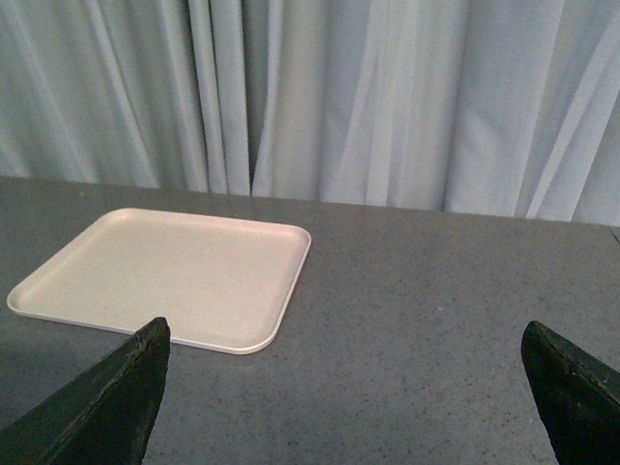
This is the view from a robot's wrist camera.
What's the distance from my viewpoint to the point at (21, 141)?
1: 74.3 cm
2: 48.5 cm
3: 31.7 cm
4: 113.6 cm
1: 74.3 cm
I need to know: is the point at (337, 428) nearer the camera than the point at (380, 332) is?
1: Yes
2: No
1: Yes
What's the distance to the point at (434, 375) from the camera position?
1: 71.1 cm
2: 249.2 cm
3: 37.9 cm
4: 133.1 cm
3: 37.9 cm
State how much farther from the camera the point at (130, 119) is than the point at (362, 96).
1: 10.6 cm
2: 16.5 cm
1: 10.6 cm
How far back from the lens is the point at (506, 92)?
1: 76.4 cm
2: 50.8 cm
2: 50.8 cm
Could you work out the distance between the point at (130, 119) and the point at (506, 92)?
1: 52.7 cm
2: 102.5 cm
1: 52.7 cm
